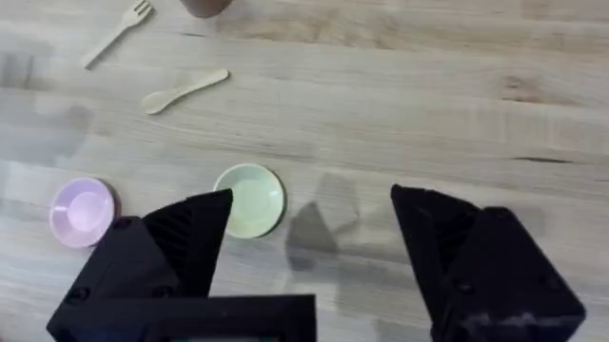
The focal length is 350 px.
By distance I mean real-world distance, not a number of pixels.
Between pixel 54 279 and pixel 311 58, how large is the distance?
387 mm

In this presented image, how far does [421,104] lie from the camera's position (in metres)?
0.368

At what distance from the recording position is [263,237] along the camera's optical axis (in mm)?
371

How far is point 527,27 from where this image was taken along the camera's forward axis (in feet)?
1.196

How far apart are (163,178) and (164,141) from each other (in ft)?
0.142

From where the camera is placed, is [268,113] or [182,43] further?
[182,43]

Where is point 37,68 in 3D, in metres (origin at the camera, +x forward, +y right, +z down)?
(0.442, -0.345, -0.124)

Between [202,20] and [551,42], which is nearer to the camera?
[551,42]

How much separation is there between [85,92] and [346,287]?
1.269 ft

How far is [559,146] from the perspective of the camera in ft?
1.126

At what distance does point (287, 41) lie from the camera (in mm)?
400

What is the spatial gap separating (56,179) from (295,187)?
0.290m

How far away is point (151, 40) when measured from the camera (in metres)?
0.425

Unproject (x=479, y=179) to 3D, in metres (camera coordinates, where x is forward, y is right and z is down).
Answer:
(0.349, 0.171, 0.013)

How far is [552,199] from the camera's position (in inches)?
13.26

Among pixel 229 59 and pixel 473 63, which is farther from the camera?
pixel 229 59

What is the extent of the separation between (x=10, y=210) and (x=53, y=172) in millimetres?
69

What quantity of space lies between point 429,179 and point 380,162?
0.052 m

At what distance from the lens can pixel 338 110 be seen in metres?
0.380

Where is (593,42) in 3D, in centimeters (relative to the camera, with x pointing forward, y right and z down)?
(35.3, 28.9, -12.6)

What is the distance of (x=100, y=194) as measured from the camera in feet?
1.306
